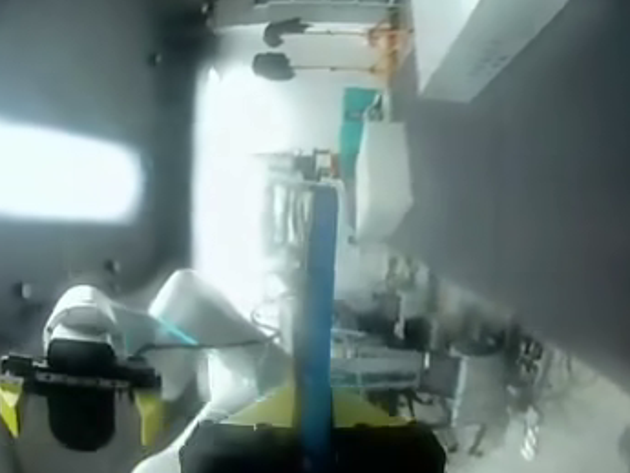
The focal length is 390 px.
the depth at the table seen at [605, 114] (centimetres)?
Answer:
It's about 29 cm away.
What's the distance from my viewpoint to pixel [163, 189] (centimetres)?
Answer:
471 cm, roughly.
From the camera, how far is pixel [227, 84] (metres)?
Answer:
Around 4.69 m.
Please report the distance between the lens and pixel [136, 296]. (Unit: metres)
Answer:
4.11 m, roughly.
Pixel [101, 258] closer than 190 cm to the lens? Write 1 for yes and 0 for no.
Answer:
0
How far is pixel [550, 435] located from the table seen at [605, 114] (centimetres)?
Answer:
~163 cm
